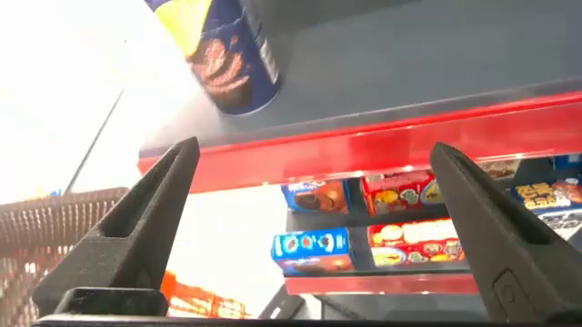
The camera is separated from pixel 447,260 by 48 cm.
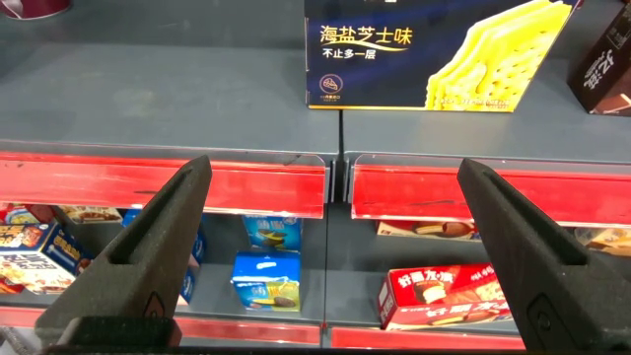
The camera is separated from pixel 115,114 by 26 cm.
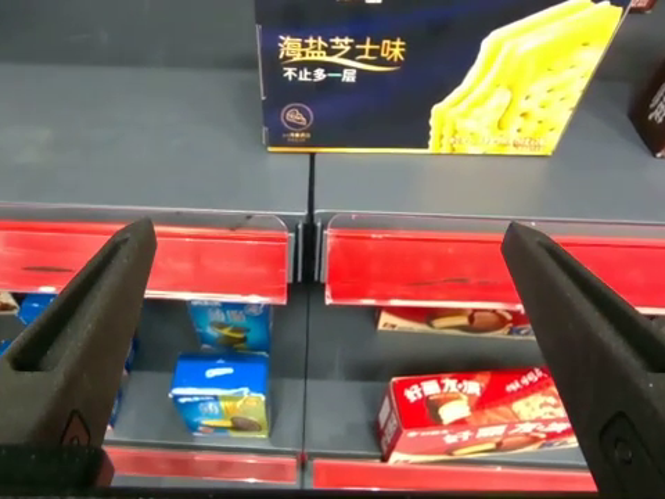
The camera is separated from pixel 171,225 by 23 cm.
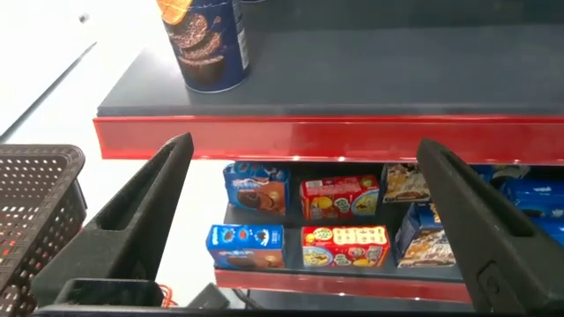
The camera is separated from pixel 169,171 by 10 cm.
